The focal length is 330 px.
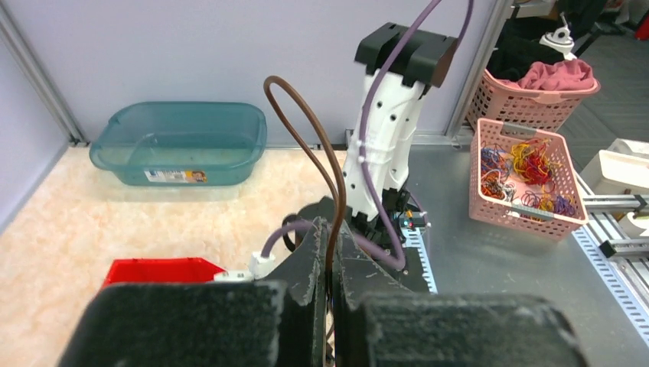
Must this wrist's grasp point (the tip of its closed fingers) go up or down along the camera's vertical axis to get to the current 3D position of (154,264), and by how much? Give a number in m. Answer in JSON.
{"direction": "down", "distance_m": 0.112}

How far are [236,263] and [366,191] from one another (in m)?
0.34

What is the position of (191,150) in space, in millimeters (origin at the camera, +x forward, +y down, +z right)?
(841, -85, -352)

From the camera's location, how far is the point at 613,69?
316.7cm

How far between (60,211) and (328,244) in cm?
81.0

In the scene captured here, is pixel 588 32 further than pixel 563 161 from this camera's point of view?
Yes

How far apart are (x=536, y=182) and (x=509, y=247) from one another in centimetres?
21.0

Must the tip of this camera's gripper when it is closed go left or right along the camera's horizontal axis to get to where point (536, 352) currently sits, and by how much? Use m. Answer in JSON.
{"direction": "right", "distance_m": 0.019}

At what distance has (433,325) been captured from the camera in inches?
1.22

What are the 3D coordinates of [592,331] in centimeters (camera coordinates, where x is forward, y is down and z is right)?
(57.4, 26.0, 46.2)

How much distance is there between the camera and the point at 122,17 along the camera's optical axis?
690mm

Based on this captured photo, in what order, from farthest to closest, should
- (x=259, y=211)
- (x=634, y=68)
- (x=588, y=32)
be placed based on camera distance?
1. (x=634, y=68)
2. (x=588, y=32)
3. (x=259, y=211)

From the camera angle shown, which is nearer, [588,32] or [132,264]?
[132,264]

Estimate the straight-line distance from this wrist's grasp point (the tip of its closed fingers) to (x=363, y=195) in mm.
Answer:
264

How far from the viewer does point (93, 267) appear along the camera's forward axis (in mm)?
604

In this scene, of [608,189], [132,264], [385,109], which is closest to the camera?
[385,109]

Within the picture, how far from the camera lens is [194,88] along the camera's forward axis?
2.671ft

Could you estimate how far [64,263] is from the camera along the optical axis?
606mm

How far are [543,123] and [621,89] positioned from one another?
2.90m

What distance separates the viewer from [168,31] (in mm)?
716

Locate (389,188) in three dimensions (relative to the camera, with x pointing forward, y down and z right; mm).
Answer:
(563, 8, 102)

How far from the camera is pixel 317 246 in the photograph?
0.11 m

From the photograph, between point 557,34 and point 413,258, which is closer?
point 413,258

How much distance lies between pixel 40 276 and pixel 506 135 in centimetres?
105.8

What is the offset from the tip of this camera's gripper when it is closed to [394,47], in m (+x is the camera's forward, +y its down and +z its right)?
(0.237, -0.179, 0.076)

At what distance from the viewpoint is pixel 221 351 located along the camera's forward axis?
3.0cm

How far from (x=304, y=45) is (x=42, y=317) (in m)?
0.71
